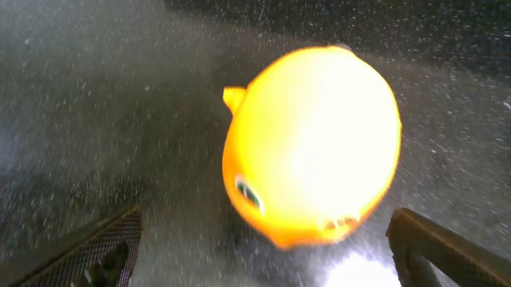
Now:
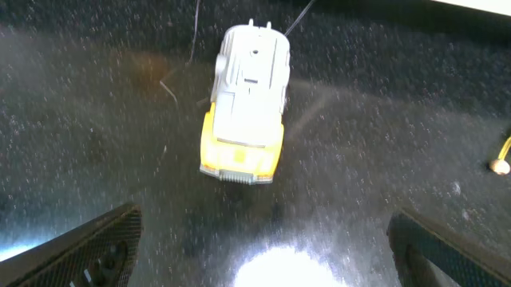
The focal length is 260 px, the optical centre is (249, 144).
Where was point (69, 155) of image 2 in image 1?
[414, 176]
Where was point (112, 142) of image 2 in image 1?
[462, 165]
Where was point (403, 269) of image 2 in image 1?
on the gripper
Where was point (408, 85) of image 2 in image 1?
out of view
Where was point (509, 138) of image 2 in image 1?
out of view
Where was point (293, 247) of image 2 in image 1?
out of view
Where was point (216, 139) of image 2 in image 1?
out of view
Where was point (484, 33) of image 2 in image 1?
out of view
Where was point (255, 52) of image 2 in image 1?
out of view
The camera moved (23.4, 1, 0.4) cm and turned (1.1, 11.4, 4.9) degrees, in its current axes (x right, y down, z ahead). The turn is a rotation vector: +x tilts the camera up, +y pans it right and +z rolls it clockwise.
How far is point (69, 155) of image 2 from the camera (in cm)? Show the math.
In image 1: (414, 176)
Lens distortion: small
Corrected for the turn = (414, 176) rotated by (-1.1, -11.4, -4.9) degrees = (351, 167)
Parallax in x = 351 - 69 = 282 px
Pixels from centre = 351 - 249 = 102 px
Depth = (focal length * move right - pixels from centre * move ahead) / parallax = (260 * 23.4 - 102 * 0.4) / 282 = (6084 - 40.8) / 282 = 6043.2 / 282 = 21.4 cm
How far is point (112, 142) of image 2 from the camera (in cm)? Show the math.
In image 1: (462, 165)
Lens distortion: small
Corrected for the turn = (462, 165) rotated by (-1.1, -11.4, -4.9) degrees = (388, 153)
Parallax in x = 388 - 112 = 276 px
Pixels from centre = 388 - 249 = 139 px
Depth = (focal length * move right - pixels from centre * move ahead) / parallax = (260 * 23.4 - 139 * 0.4) / 276 = (6084 - 55.6) / 276 = 6028.4 / 276 = 21.8 cm
